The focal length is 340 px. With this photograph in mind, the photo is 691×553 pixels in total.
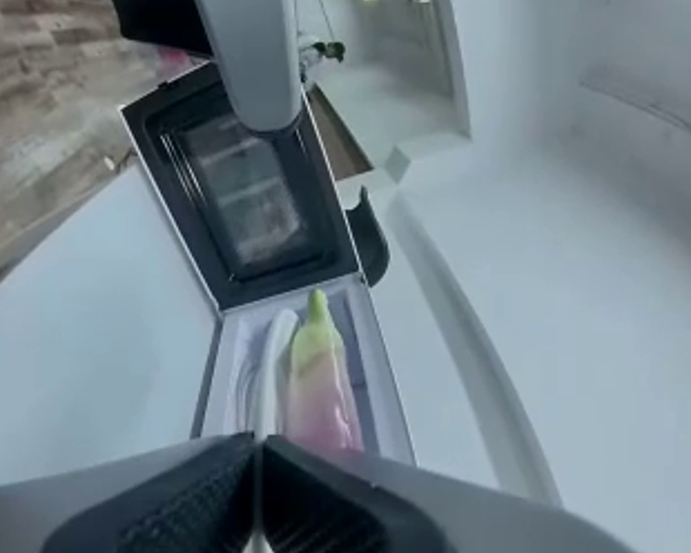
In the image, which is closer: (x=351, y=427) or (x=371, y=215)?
(x=351, y=427)

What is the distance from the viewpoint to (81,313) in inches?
9.75

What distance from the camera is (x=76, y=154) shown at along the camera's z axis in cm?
112.8

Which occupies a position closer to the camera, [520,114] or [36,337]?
[36,337]

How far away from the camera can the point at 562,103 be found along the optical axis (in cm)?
243.3

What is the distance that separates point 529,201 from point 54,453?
2.494 metres

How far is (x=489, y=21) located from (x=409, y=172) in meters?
1.224

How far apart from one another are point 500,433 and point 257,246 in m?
1.307

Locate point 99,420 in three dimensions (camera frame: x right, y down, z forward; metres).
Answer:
(-0.212, 0.132, 0.234)

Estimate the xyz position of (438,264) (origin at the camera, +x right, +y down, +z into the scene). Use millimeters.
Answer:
(558, -73, 2060)

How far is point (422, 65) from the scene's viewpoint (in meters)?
4.182

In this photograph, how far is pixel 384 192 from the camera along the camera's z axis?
103.91 inches

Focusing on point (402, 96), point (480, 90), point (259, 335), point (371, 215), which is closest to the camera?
point (259, 335)

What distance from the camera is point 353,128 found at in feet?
12.340

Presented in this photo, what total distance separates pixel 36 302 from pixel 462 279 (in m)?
1.829

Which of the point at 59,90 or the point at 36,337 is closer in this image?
the point at 36,337

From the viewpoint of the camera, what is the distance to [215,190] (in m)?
0.444

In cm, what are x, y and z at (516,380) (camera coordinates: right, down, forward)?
(70.4, 41.4, 133.3)

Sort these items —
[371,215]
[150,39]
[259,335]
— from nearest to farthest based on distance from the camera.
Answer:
1. [150,39]
2. [259,335]
3. [371,215]

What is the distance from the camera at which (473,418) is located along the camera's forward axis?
1.375 metres

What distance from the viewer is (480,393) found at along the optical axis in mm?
1448

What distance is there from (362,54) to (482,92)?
3.099 metres

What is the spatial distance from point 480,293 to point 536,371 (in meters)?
0.492
